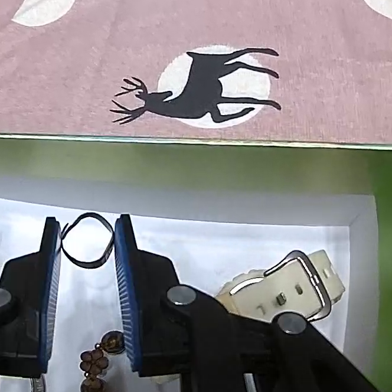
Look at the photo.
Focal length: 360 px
From the camera, how far is the pink cloth near (272, 17), in millimetres?
247
Which is further off, the spot at (74, 200) or the cream watch near (283, 289)?
spot at (74, 200)
When you look at this picture and think about how far things are from the camera, which would you say is nearer, the spot at (272, 226) or the spot at (373, 253)?
spot at (373, 253)
